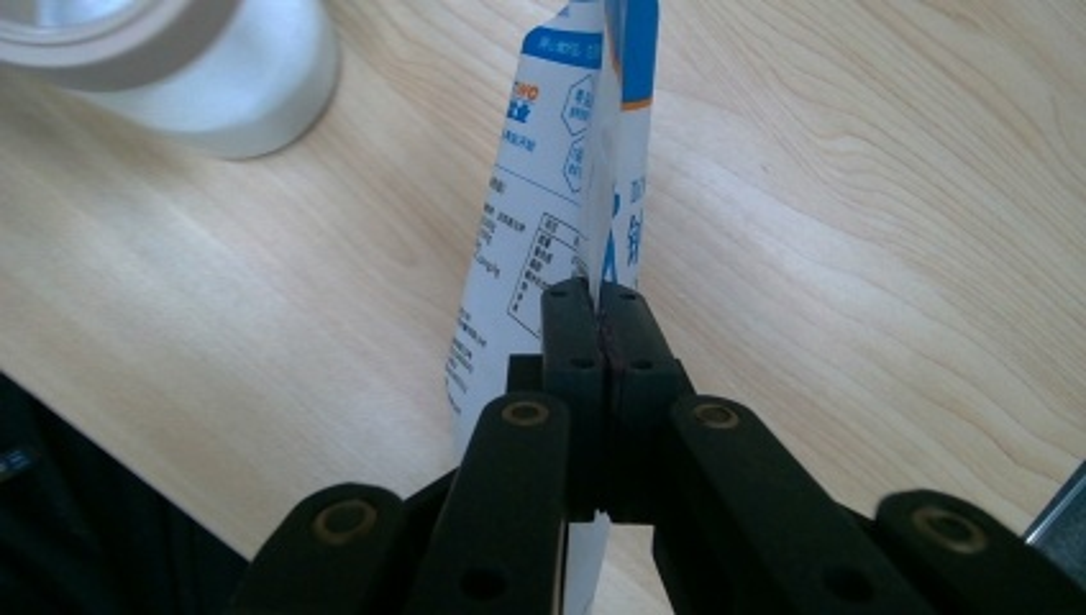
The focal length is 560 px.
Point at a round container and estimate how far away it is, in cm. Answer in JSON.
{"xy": [216, 70], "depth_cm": 15.3}
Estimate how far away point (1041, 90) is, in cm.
23.4
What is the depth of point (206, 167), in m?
0.216
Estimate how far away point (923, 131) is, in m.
0.232
